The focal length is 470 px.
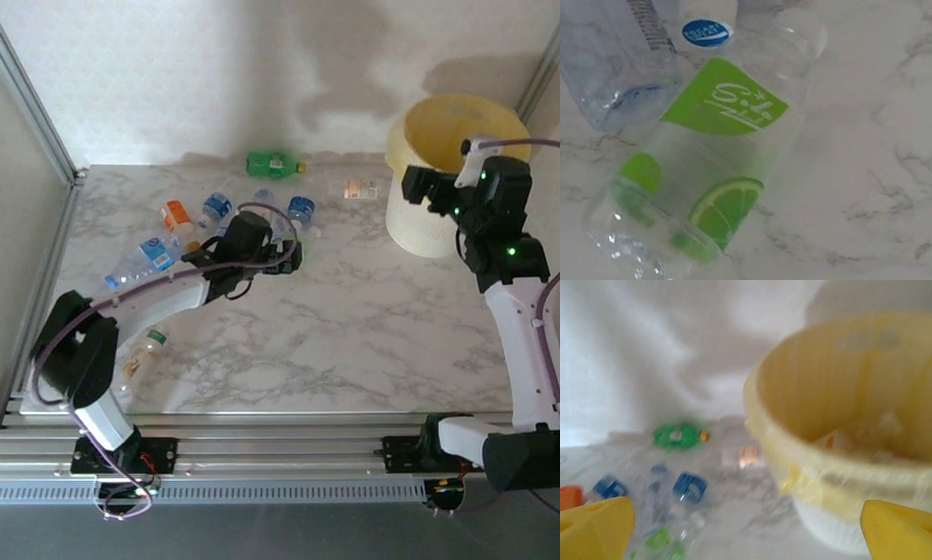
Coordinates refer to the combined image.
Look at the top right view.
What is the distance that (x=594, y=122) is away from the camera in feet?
0.739

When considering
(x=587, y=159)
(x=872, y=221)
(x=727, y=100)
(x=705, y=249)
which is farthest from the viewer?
(x=872, y=221)

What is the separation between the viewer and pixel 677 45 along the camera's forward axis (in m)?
0.279

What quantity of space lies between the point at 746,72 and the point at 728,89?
0.014 m

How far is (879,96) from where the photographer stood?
0.306 m

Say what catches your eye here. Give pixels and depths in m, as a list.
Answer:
- lime-labelled bottle [708,163]: 0.194 m

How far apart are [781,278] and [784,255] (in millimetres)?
12

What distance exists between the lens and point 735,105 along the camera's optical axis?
208 mm

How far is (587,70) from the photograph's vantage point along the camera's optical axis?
0.212 meters

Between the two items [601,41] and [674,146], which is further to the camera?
[601,41]

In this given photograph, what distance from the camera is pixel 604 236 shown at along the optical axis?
0.191 m

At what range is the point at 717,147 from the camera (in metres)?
0.198

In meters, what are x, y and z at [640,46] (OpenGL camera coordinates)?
(-0.048, 0.042, -0.214)

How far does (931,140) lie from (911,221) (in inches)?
2.34

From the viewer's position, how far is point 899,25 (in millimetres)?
334

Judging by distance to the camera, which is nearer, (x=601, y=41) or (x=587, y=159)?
(x=601, y=41)

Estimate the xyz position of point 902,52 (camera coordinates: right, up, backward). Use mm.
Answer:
(107, 59, -325)
